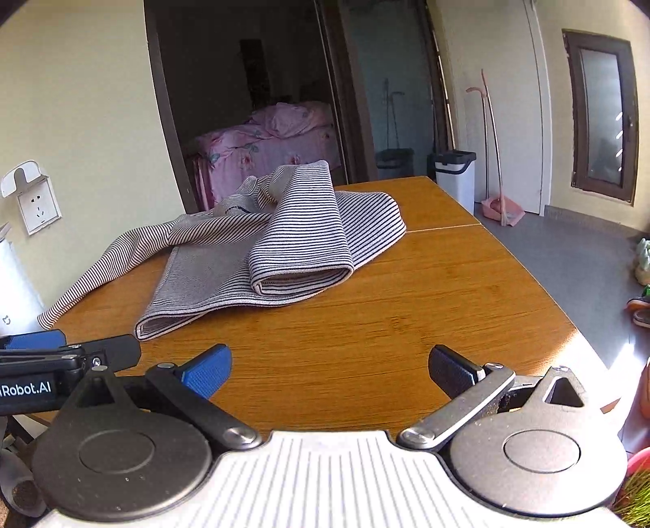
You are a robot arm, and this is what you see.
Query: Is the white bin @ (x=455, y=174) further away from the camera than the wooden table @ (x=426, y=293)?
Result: Yes
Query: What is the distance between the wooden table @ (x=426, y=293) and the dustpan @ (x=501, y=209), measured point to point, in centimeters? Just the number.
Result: 157
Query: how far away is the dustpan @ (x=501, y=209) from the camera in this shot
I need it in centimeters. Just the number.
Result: 149
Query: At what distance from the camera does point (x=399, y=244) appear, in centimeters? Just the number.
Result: 33
